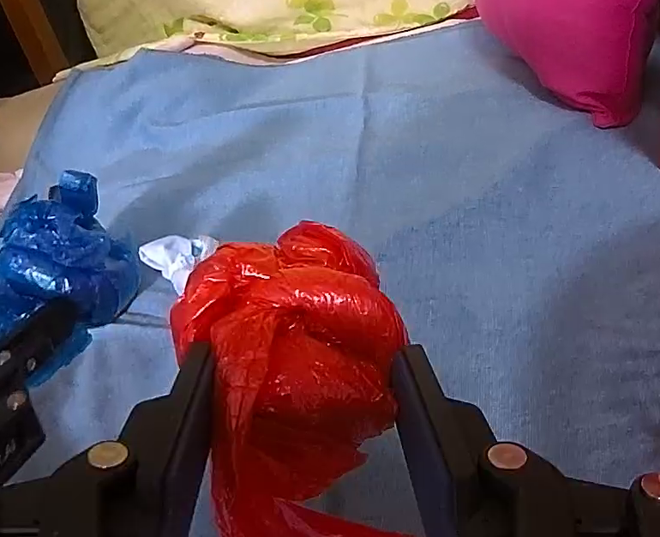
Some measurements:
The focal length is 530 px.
[request] So how far away from us is pixel (629, 292) in this picture?
[reply] 283 mm
[request] From the camera's point of view, is the crumpled red plastic bag @ (301, 340) more than 200 mm away? Write 1 for yes and 0 for no.
[reply] 0
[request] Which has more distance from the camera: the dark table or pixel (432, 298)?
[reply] This photo doesn't show any dark table.
[request] Between the white crumpled tissue and pixel (392, 483), which is further from where the shot was taken?
[reply] the white crumpled tissue
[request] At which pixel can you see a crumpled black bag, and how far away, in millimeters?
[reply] I can't find the crumpled black bag in this picture.
[request] Distance of pixel (581, 337) from the lens?
[reply] 273 mm
